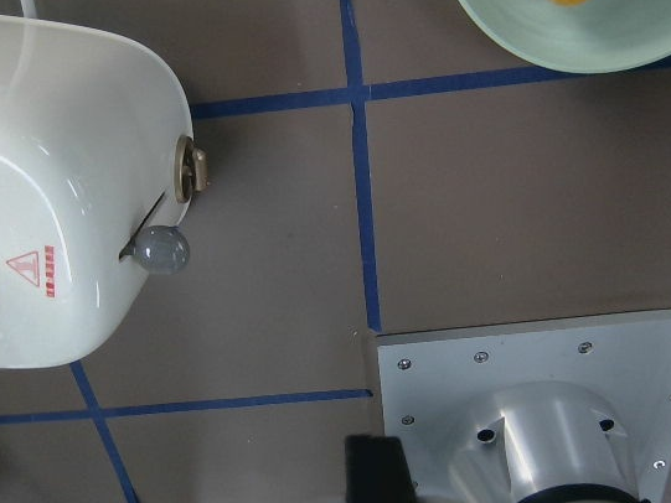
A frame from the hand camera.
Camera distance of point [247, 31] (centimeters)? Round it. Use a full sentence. From where the picture was taken, point [247, 31] is about 34 centimeters away.
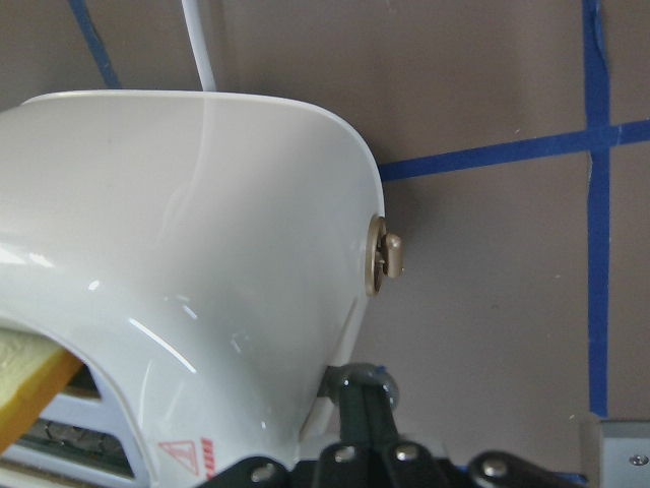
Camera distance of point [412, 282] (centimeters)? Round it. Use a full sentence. From where the picture was taken, point [412, 282] is about 28 centimeters away.
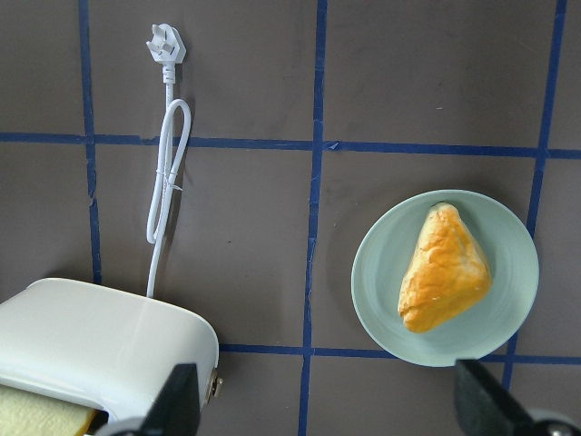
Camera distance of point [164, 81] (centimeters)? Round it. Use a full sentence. From where the picture was taken, point [164, 81] is about 43 centimeters away.
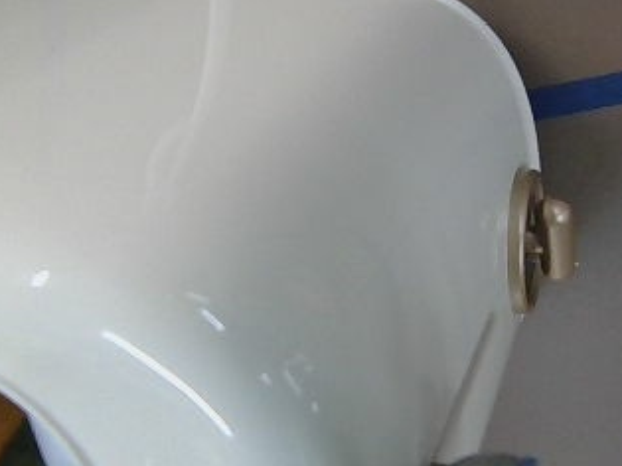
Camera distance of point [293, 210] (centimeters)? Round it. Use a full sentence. From where the picture was taken, point [293, 210] is about 16 centimeters away.
